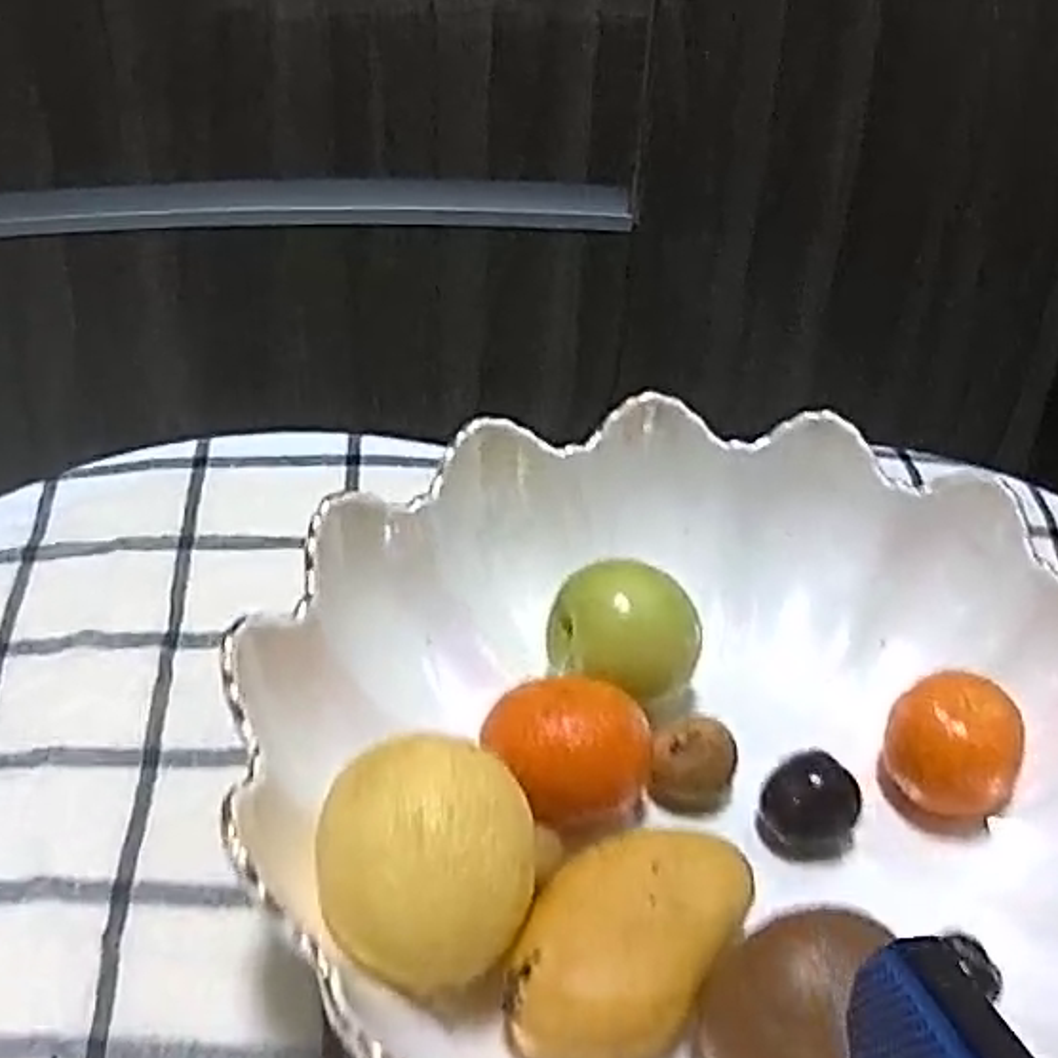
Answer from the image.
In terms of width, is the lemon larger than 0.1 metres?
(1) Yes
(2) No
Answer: (2) No
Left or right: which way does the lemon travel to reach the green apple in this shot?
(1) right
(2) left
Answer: (1) right
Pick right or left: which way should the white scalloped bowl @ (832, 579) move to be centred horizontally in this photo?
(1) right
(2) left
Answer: (2) left
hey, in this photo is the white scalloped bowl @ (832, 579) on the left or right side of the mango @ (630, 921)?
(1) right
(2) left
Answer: (1) right
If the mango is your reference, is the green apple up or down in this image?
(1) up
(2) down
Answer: (1) up
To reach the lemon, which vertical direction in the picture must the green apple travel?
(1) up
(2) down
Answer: (2) down
